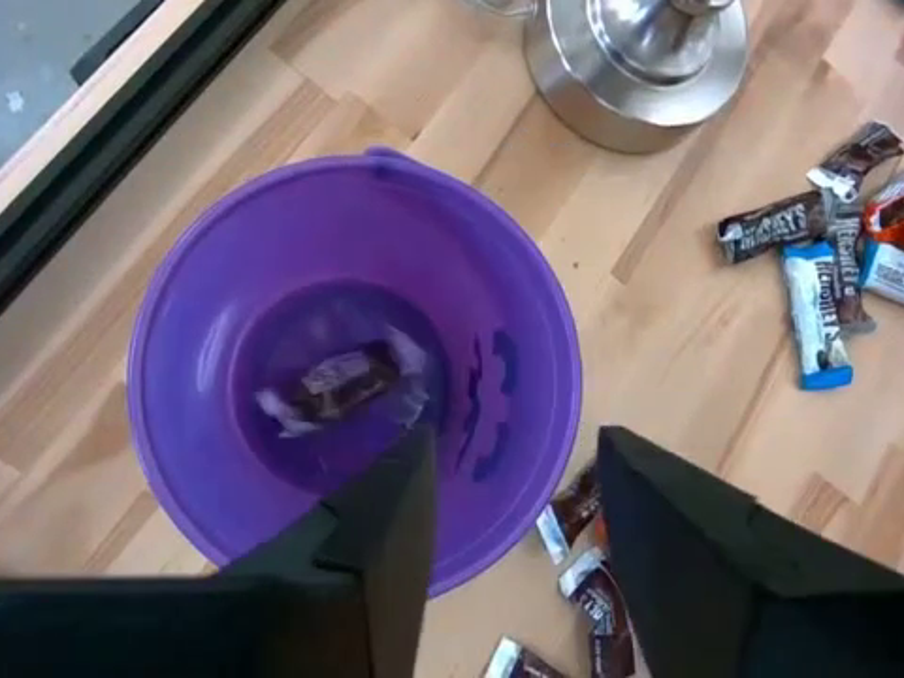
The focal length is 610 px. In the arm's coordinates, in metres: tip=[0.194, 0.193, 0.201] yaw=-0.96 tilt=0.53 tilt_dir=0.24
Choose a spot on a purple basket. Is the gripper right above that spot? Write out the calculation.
Purple basket: at (353, 245)
Going straight down, the gripper lands at: (401, 438)
Offset right in the image: about -0.029 m
Offset up in the image: about 0.085 m
Image right, in the arm's axes = (cos(yaw), sin(yaw)) = (cos(-0.96), sin(-0.96)) = (0.574, -0.819)
Image up, in the arm's axes = (-sin(yaw), cos(yaw)) = (0.819, 0.574)
Move = offset right * image right + offset up * image up = -0.029 * (0.574, -0.819) + 0.085 * (0.819, 0.574) = (0.053, 0.073) m
Goal = tip + move = (0.194, 0.193) + (0.053, 0.073) = (0.247, 0.266) m
Distance to move = sqrt(0.053^2 + 0.073^2) = 0.090 m
Lined up (within 0.02 m)? 0.090 >= 0.02, so no
